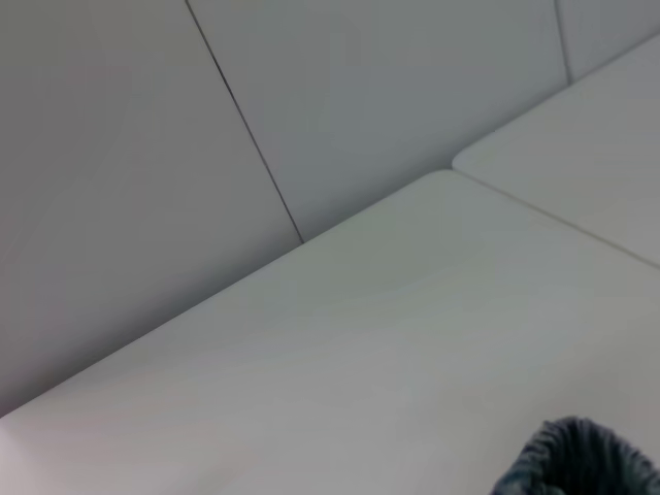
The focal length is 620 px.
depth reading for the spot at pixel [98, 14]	0.540 meters
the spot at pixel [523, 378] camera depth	0.441 meters
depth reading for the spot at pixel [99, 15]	0.540 meters
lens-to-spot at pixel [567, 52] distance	0.739 meters
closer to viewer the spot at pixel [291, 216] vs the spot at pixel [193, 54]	the spot at pixel [193, 54]
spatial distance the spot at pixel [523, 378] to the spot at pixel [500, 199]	0.235 meters
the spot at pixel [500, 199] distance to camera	0.626 meters
